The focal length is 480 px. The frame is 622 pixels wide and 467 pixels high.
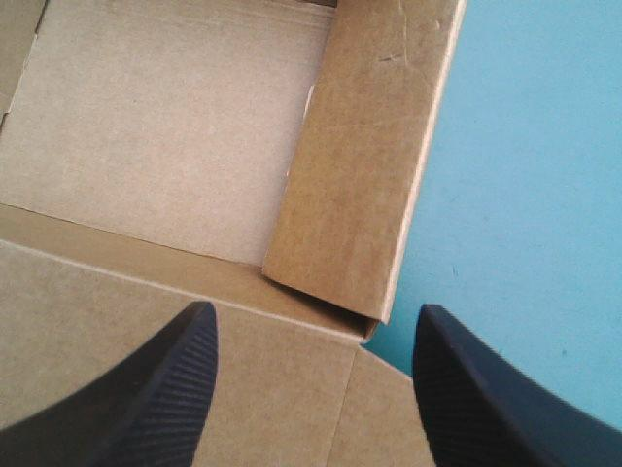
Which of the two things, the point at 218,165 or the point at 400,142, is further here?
the point at 218,165

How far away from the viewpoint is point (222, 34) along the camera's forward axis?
322 millimetres

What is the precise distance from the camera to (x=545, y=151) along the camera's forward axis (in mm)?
295

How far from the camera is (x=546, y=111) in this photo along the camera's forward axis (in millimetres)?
297

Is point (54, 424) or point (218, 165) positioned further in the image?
point (218, 165)

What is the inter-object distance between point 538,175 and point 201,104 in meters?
0.218

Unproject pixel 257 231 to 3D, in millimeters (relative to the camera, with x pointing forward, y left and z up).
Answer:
(306, 34, -13)

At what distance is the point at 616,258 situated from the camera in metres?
0.284

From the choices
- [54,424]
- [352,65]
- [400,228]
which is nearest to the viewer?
[54,424]

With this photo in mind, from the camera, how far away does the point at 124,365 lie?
8.7cm

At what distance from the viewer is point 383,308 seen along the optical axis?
0.627ft

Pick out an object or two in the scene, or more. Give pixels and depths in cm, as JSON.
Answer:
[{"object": "tray floor", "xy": [165, 126], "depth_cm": 31.9}]

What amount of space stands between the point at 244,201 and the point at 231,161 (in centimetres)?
2.8

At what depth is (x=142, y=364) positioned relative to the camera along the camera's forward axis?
8.7 centimetres

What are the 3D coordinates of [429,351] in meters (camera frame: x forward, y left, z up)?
(0.108, -0.027, -0.031)

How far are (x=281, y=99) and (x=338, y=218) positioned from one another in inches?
4.60

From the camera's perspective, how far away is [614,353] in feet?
0.914

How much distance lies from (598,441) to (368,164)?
0.167 meters
